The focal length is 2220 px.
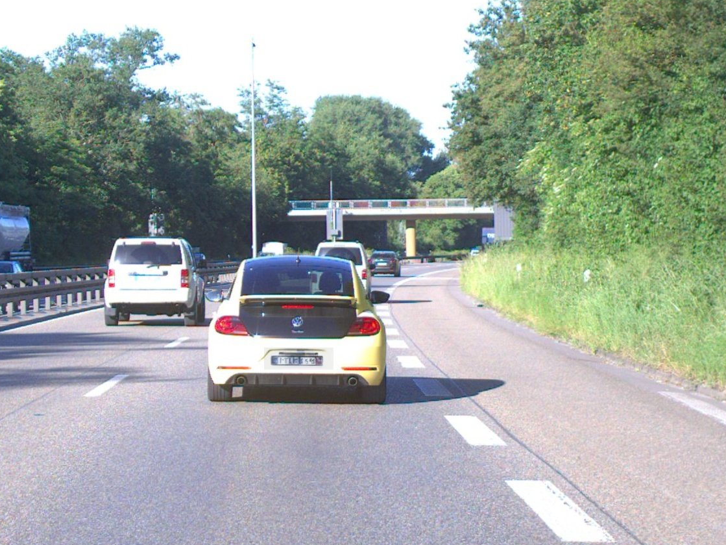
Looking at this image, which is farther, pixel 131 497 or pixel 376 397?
pixel 376 397

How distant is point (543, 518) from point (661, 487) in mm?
1896

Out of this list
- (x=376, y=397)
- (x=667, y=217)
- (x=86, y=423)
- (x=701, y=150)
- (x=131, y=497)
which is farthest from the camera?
(x=667, y=217)

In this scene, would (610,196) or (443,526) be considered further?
(610,196)

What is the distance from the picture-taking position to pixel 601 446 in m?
17.4

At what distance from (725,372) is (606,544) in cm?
1379

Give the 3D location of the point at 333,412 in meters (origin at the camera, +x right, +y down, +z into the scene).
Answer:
(-0.28, 1.29, 20.67)

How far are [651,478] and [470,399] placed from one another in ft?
25.6

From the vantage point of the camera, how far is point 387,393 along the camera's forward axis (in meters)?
21.1

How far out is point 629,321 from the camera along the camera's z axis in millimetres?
33270

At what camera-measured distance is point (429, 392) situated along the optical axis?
936 inches

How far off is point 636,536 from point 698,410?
9702 millimetres

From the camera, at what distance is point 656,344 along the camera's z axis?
30.5m

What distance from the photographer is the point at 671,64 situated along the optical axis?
47.3 m

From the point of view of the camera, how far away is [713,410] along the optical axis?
847 inches

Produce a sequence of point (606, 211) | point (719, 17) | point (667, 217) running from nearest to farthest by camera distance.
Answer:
point (719, 17) < point (667, 217) < point (606, 211)

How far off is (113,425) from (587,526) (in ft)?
23.6

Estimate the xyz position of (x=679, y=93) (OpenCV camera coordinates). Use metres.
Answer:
(7.06, -3.96, 49.90)

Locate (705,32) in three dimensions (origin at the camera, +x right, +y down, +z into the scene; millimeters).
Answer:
(6283, -4379, 41100)

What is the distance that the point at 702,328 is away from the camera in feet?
96.1

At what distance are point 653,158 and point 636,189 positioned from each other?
7567 mm

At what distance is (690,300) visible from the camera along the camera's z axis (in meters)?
33.4

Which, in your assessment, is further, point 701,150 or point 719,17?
point 701,150
